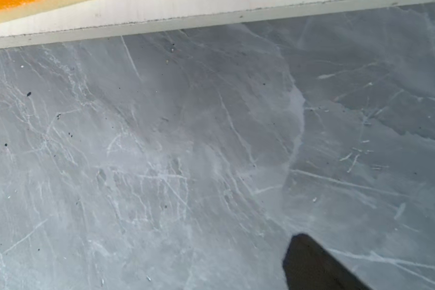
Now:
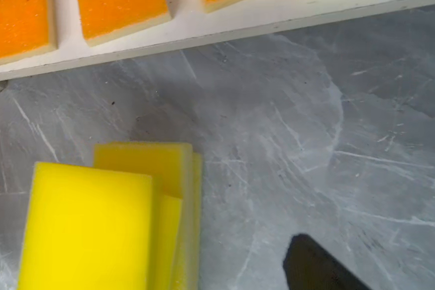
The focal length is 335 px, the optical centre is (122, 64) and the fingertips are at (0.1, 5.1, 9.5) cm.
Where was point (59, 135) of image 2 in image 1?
out of view
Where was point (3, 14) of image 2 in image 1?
out of view
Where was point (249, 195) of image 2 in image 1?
[187, 219]
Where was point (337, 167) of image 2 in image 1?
[293, 189]
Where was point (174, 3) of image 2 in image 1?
out of view
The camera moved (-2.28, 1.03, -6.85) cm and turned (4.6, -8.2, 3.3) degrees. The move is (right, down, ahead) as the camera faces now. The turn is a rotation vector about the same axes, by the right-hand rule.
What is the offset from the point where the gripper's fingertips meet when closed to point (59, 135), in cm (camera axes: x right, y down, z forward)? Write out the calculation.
Same point in image 1: out of view, so can't triangulate
Depth ≈ 33.4 cm
Right of the camera ≈ -6.2 cm
Down from the camera ≈ 6.6 cm
Offset = (right, down, depth) - fingertips = (-6.2, 6.6, 33.4) - (0.1, 5.1, 9.5) = (-6.3, 1.5, 23.9) cm
Would the fingertips close on that exact spot? no
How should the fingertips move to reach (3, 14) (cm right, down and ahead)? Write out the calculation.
Same point in image 1: out of view, so can't triangulate
Depth ≈ 28.7 cm
Right of the camera ≈ -10.2 cm
Down from the camera ≈ -4.0 cm
Offset = (right, down, depth) - fingertips = (-10.2, -4.0, 28.7) - (0.1, 5.1, 9.5) = (-10.3, -9.1, 19.2) cm
Would the fingertips close on that exact spot? no
